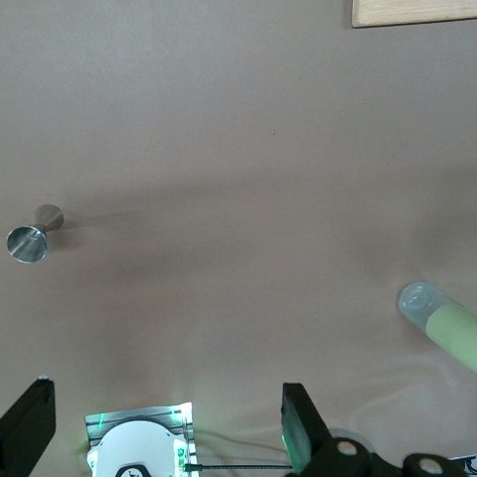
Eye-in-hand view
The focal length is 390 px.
Query: Please say distance from gripper finger tip until the metal jigger. [cm]
Result: 36.2 cm
